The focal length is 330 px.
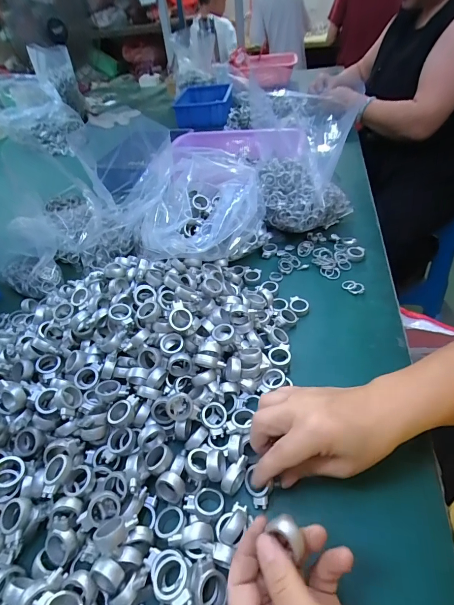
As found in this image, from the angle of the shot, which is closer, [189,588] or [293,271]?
[189,588]

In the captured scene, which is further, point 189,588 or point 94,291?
point 94,291

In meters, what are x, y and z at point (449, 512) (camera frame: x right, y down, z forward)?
(0.188, 0.178, 0.278)

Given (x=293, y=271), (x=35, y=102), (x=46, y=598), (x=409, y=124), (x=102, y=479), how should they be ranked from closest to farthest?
(x=46, y=598) < (x=102, y=479) < (x=293, y=271) < (x=409, y=124) < (x=35, y=102)

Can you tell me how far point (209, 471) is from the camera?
0.947 feet

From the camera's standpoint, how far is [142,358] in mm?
359

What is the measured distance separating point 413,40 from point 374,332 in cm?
69.5

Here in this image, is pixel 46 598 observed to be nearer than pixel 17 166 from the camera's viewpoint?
Yes

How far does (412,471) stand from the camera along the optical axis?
0.295 meters

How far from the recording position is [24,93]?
3.233ft

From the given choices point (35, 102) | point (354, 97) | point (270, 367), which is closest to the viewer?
point (270, 367)

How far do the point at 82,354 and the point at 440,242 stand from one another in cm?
110.0

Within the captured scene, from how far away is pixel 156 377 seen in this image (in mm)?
346

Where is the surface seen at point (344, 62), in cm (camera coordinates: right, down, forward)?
(42.3, -86.7, 118.3)

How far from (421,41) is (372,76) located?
0.112m

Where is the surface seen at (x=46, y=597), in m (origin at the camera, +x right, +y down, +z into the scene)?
(-0.127, 0.208, 0.231)

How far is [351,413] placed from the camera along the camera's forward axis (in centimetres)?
26.1

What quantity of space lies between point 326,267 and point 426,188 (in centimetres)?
62.0

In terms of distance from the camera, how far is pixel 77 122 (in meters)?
1.087

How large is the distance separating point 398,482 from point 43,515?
0.310 meters

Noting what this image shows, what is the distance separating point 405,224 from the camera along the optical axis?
0.975 meters

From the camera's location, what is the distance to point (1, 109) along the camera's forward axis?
37.62 inches

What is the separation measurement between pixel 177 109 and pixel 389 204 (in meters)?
0.714
